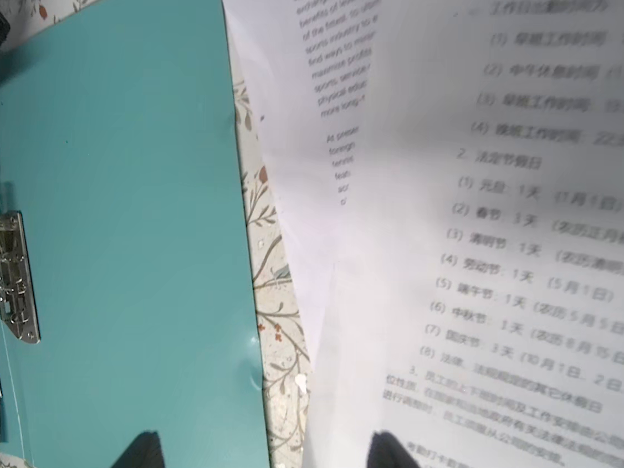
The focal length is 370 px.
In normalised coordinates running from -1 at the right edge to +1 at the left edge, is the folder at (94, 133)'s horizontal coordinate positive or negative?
positive
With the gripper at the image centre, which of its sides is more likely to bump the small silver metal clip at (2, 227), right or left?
left
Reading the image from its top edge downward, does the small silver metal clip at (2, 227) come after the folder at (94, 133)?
yes
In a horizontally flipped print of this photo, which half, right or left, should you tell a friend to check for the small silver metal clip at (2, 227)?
right
